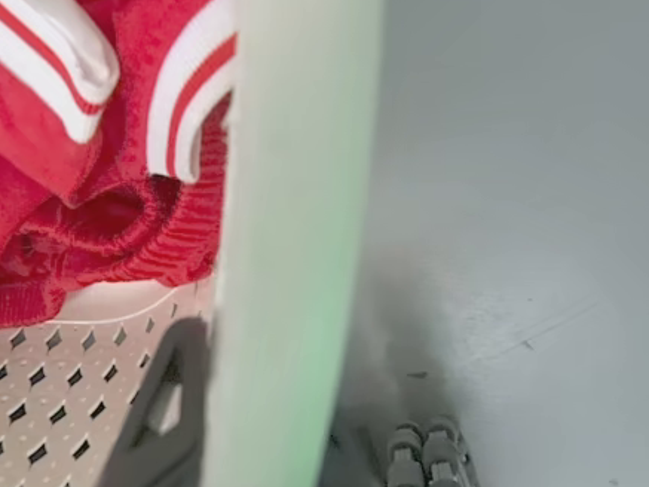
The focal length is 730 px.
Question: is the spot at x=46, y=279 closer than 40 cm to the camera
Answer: yes

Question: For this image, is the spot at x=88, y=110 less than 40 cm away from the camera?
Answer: yes

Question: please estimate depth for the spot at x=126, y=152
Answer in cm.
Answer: 16.3

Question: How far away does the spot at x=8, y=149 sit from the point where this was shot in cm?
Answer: 15.6

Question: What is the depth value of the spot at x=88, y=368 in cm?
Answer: 19.4

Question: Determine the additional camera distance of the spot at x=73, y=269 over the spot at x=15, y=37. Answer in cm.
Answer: 5.1

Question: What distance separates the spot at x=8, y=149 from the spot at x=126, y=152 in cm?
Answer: 2.6

